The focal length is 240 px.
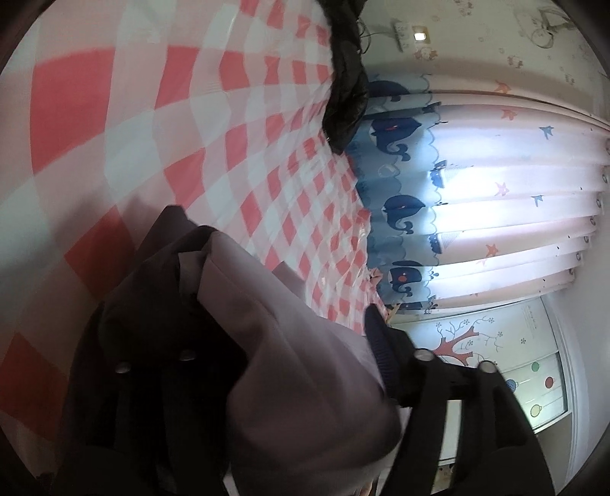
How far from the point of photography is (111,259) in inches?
4.63

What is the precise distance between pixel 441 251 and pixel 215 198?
4.356 ft

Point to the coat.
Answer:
[297, 343]

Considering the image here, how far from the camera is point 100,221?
0.106 meters

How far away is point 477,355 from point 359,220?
5.426 ft

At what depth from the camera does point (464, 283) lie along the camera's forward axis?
1.332 metres

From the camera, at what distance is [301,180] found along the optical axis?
552 mm

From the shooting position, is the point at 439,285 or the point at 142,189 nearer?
the point at 142,189

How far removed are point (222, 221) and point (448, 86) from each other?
100.4cm

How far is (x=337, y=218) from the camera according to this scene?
79.1 cm

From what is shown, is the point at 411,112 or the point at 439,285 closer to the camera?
the point at 411,112

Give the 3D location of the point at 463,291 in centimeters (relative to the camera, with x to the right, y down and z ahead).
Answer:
(115.1, 30.3, 138.0)

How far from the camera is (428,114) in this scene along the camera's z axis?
0.751m

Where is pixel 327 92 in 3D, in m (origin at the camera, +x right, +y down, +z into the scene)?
(0.073, -0.448, 0.564)

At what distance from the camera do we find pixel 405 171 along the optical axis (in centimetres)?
96.7

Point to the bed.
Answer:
(114, 115)

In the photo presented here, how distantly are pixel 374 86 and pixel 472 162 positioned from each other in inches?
22.58

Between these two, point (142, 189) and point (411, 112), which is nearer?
point (142, 189)

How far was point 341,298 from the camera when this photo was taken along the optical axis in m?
0.815
